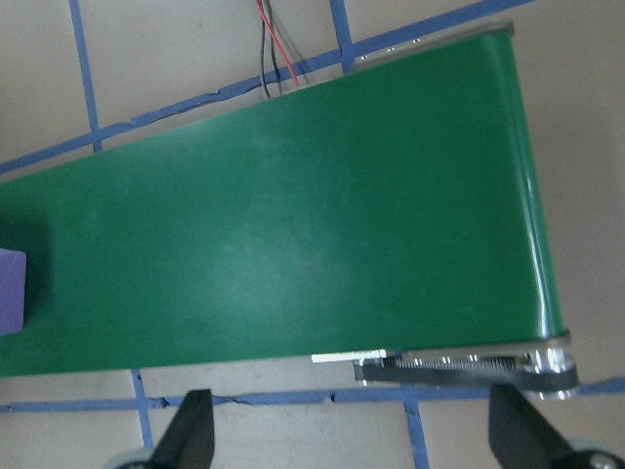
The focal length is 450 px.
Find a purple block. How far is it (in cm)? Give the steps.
Location: (12, 259)
Opposite edges: (13, 251), (13, 332)
Size in the image = 332 − 251 = 81 px
True size ≈ 6.2 cm
Depth = focal length × true size ÷ size in the image = 450 × 6.2 ÷ 81 = 34.4 cm
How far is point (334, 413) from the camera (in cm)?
33.6
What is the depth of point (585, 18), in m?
0.27
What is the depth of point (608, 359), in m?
0.27
